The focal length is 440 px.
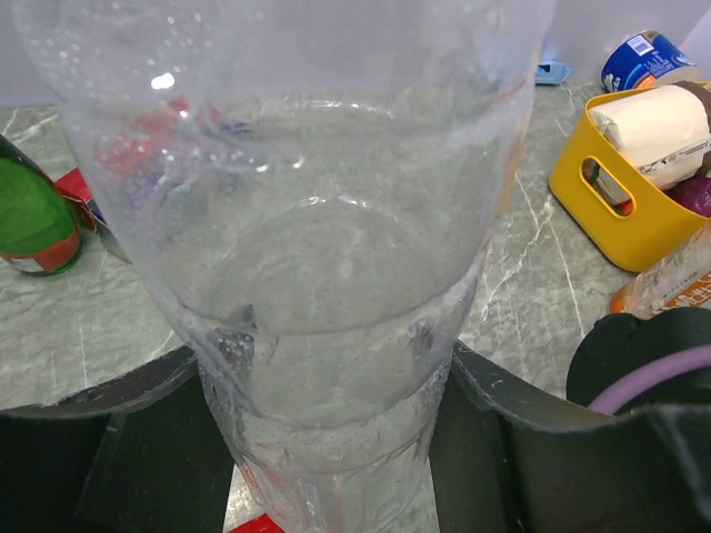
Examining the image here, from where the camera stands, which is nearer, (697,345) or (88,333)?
(697,345)

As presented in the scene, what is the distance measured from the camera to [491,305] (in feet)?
1.53

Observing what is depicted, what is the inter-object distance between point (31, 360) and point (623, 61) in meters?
0.90

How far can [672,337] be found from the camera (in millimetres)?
167

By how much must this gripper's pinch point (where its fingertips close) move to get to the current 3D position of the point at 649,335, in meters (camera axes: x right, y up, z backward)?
(0.126, -0.009, -0.026)

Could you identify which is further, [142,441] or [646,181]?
[646,181]

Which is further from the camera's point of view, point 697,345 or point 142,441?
point 697,345

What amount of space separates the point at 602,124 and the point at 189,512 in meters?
0.53

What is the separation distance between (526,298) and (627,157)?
0.599ft

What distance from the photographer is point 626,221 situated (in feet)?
1.58

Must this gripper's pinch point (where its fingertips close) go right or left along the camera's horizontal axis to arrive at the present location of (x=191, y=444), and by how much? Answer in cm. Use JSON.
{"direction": "left", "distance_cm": 2.8}

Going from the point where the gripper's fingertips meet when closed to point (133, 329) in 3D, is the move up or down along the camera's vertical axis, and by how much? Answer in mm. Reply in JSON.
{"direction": "down", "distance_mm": 36}

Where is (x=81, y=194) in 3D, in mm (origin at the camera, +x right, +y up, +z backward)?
(-253, 69, -400)

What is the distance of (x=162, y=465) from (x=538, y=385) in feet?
1.35

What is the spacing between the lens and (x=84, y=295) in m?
0.40

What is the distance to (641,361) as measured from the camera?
0.17m

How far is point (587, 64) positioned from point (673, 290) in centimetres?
53.0

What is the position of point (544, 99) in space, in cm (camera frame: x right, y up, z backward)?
(31.9, 28.4, -72.1)

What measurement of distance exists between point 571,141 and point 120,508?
22.94 inches

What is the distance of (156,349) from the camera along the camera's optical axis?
0.38 meters

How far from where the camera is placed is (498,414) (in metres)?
0.07

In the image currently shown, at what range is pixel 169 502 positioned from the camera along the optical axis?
80 millimetres

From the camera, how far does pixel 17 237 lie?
35.5cm

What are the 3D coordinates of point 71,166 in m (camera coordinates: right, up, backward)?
(-0.317, 0.116, -0.483)

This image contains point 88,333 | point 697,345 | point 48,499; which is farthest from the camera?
point 88,333

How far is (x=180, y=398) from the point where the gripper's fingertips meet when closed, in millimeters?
71

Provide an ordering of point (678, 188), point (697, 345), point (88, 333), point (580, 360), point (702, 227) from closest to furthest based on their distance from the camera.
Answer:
point (697, 345) → point (580, 360) → point (88, 333) → point (702, 227) → point (678, 188)
